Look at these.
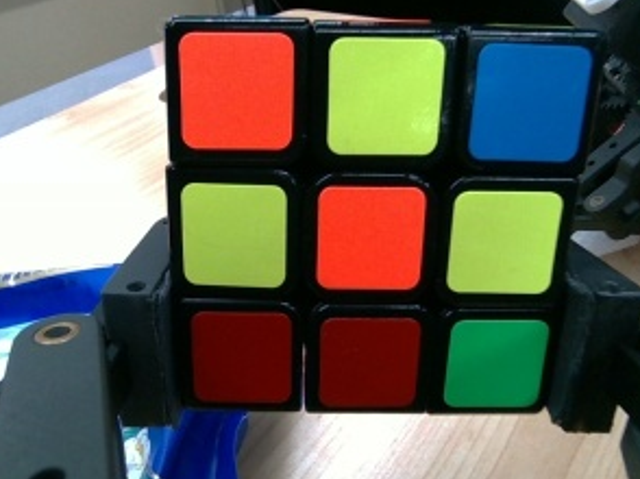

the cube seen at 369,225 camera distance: 7.2 cm
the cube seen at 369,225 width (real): 6.1 cm
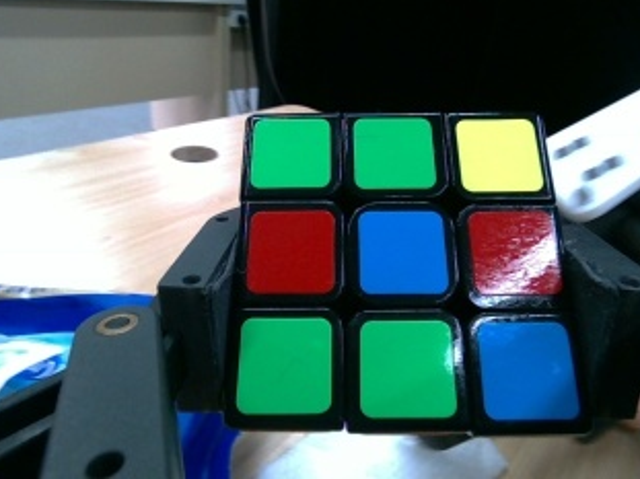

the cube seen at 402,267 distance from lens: 8.2 cm
